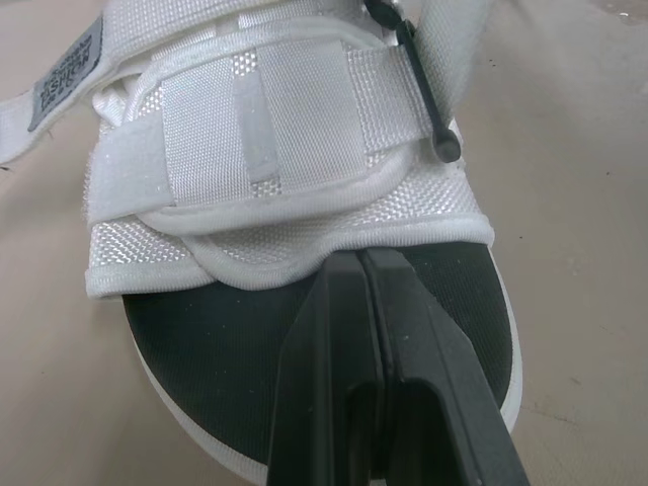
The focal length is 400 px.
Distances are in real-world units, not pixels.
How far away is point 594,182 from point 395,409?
104 millimetres

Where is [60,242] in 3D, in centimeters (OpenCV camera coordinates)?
(-8.6, 0.0, 12.7)

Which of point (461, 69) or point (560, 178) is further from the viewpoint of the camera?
point (560, 178)

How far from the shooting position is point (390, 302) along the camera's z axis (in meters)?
0.066

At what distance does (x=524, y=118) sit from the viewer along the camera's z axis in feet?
0.474

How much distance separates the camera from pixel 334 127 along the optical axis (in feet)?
0.271

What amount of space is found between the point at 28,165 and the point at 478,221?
0.562 ft

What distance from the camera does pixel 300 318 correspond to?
0.070 m

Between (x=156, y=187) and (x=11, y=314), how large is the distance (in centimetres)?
6.4

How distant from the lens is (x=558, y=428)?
0.078 meters

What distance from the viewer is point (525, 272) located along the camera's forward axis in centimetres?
10.0

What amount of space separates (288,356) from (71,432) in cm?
6.0

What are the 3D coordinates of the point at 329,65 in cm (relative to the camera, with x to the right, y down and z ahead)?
(0.1, -3.8, 8.6)

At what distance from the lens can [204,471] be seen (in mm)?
80

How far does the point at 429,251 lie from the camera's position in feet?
0.316

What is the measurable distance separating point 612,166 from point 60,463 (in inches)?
6.55

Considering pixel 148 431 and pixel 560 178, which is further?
pixel 560 178

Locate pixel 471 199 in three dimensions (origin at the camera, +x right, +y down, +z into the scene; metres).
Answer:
(0.037, -0.011, 0.102)

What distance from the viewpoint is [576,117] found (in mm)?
142

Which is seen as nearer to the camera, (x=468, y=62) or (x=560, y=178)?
(x=468, y=62)

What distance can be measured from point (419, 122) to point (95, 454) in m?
0.101
